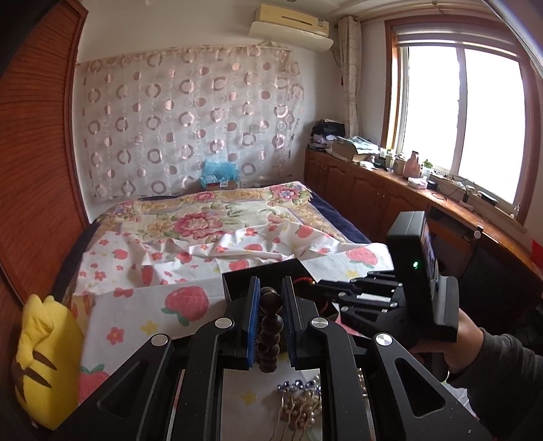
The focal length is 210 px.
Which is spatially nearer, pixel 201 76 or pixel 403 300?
pixel 403 300

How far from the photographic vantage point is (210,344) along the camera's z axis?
6.1 cm

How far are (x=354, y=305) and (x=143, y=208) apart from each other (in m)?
1.317

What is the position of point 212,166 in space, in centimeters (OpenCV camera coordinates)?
(-57.3, -64.0, 194.0)

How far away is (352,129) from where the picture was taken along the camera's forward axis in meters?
1.867

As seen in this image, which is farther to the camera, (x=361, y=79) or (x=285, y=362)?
(x=361, y=79)

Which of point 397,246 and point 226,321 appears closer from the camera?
point 226,321

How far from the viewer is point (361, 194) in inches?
63.60

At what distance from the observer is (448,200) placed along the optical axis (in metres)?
1.049

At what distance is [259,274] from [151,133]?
6.184 feet

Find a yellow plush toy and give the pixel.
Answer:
(44, 356)

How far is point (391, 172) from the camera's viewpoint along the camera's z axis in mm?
1530

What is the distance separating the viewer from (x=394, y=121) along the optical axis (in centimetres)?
155.3

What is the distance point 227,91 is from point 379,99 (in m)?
1.474

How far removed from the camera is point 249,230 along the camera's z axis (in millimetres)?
1035

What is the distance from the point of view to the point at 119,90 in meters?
1.177

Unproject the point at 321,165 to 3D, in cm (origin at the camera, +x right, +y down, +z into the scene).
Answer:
(52.3, -67.9, 205.1)

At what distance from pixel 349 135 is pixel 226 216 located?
157.4 cm
